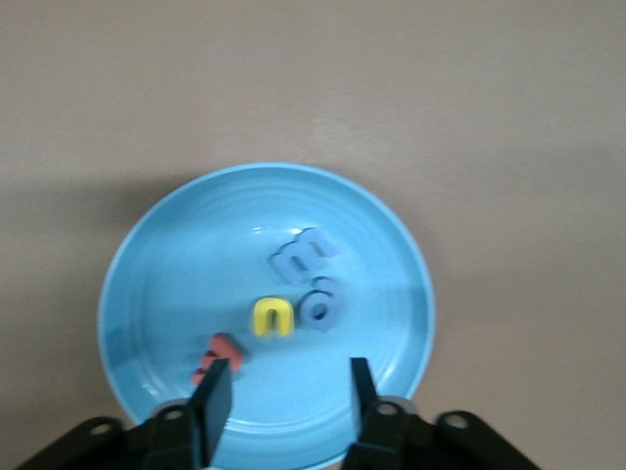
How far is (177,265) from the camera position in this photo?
232mm

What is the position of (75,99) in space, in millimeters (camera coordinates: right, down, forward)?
(-139, -80, 218)

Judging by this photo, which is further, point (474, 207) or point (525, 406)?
point (525, 406)

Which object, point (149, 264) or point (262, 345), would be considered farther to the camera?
point (262, 345)

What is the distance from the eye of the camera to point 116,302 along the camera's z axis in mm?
217

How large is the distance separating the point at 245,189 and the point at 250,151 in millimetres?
26

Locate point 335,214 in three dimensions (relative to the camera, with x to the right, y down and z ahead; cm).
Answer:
(1.3, -1.4, 23.8)

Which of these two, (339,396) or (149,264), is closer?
(149,264)

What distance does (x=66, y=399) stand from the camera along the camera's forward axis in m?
0.24

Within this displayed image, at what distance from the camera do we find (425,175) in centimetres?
24.8

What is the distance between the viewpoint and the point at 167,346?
239mm

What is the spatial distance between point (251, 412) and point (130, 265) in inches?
4.88

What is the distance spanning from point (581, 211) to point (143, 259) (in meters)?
0.29

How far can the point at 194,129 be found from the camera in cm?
22.8

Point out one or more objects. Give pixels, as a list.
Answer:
- red letter (222, 354)

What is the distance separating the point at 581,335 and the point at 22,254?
1.254 feet

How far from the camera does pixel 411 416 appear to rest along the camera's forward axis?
0.380 ft

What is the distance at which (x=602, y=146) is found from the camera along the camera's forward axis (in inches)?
10.16
